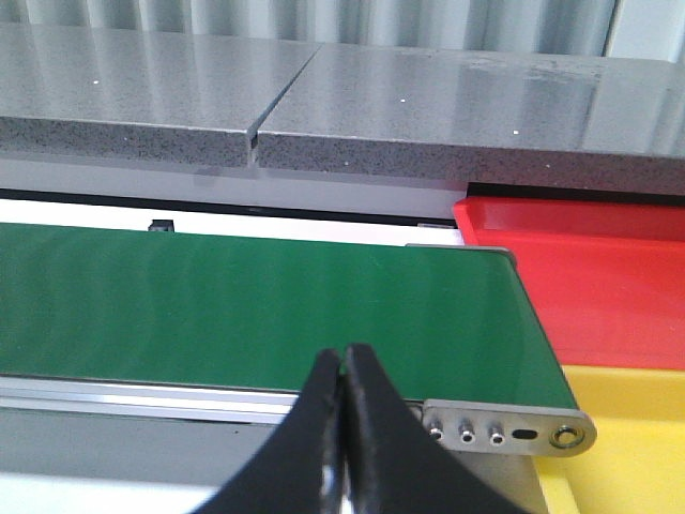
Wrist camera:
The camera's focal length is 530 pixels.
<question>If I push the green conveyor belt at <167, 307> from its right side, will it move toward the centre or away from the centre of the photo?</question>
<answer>away from the centre</answer>
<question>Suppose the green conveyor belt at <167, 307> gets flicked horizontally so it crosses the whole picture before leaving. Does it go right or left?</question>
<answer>right</answer>
